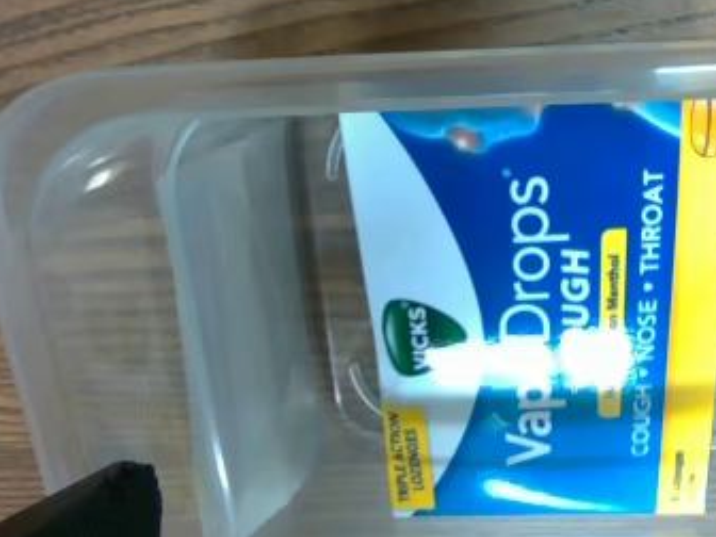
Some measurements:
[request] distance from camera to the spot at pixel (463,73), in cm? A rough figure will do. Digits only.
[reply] 17
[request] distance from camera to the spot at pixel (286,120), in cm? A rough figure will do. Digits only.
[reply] 18
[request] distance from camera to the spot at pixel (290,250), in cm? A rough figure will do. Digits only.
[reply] 19
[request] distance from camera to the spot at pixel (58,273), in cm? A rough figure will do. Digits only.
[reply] 21
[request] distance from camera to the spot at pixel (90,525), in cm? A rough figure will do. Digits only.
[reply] 9
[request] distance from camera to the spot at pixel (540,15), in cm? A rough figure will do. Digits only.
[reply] 16
